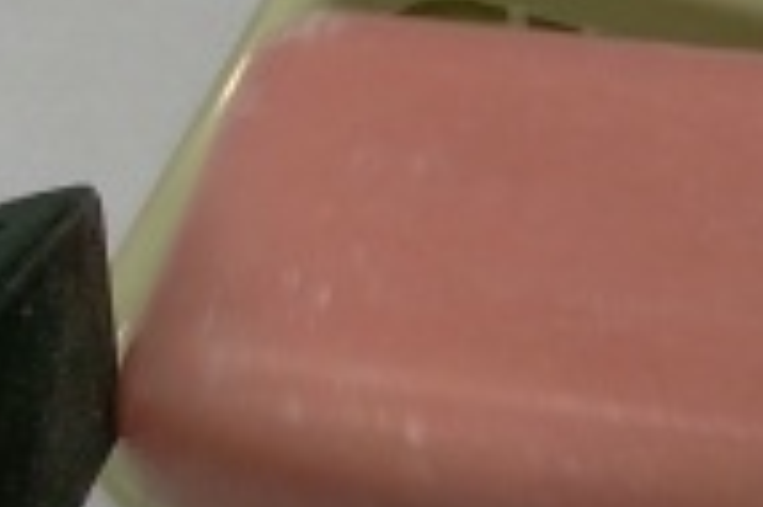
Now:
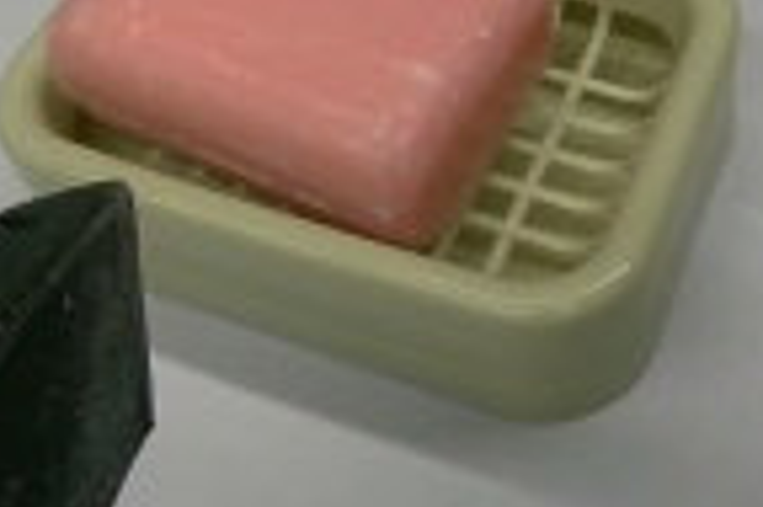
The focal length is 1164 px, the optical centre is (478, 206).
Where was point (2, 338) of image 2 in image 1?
on the gripper
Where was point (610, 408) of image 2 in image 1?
out of view
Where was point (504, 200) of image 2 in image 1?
out of view
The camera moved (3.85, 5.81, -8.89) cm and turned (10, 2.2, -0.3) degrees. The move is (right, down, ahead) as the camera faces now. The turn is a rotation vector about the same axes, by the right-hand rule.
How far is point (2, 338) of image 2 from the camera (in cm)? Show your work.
In image 1: it moves with the camera, so can't triangulate
Depth ≈ 7.4 cm
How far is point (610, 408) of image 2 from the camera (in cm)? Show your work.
In image 1: out of view, so can't triangulate
Depth ≈ 19.7 cm
